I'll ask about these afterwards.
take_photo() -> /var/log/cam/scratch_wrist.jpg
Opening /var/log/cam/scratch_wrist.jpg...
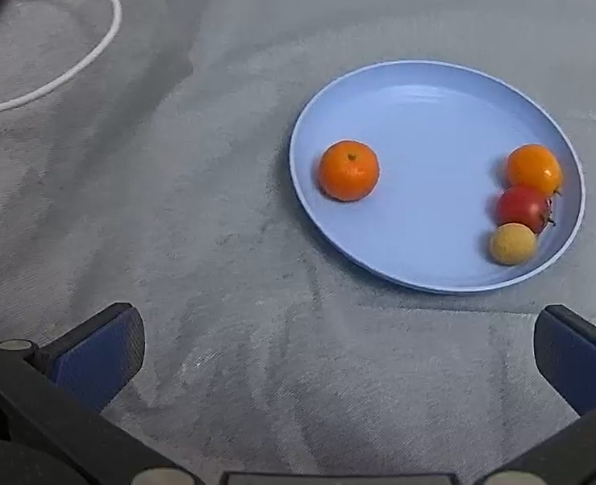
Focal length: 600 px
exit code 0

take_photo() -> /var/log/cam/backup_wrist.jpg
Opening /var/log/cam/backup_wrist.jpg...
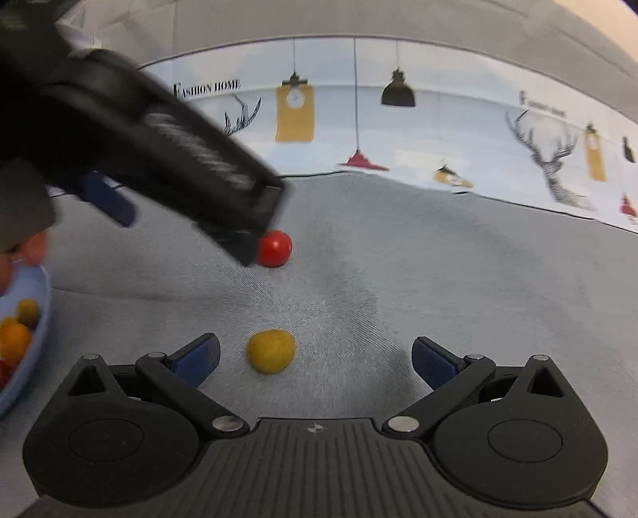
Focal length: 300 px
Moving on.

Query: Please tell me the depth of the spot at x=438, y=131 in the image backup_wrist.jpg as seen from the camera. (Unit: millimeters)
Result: 420 mm.
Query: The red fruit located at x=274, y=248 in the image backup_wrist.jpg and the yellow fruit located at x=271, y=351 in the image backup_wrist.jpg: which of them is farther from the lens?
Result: The red fruit.
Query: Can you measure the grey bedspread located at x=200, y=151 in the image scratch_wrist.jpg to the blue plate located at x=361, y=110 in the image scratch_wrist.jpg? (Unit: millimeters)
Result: 119 mm.
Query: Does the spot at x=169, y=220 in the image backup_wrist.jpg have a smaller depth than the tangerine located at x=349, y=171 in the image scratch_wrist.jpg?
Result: Yes.
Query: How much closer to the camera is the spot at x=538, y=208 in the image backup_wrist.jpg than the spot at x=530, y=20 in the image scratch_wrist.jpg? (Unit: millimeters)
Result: 171 mm.
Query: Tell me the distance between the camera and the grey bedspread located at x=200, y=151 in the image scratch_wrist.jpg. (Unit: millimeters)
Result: 410 mm.
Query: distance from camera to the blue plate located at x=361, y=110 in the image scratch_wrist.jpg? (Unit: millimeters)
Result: 424 mm.
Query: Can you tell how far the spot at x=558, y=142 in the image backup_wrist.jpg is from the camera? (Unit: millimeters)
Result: 390 mm.
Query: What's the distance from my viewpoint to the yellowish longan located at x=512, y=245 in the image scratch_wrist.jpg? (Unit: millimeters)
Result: 349 mm.
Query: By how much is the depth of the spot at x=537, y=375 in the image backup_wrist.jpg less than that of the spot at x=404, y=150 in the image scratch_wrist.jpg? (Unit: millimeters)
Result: 338 mm.
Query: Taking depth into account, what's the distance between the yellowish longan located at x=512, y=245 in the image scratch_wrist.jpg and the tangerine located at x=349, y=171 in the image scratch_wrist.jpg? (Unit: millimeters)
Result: 111 mm.
